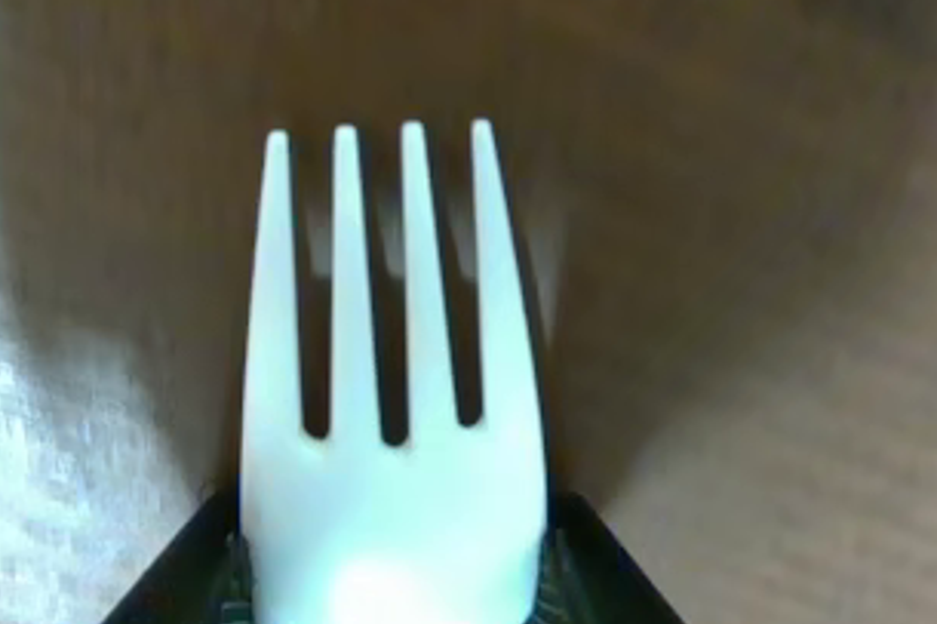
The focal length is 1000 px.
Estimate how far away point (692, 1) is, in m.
0.074
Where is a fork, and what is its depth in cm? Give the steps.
Location: (388, 530)
Opposite edges: (244, 431), (539, 431)
Apparent size = 539 - 244 = 295 px
Actual size ≈ 2.5 cm
Distance from the camera = focal length × actual size / apparent size = 1000 × 2.5 / 295 = 8.5 cm
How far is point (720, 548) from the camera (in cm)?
10.0
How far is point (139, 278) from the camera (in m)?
0.083
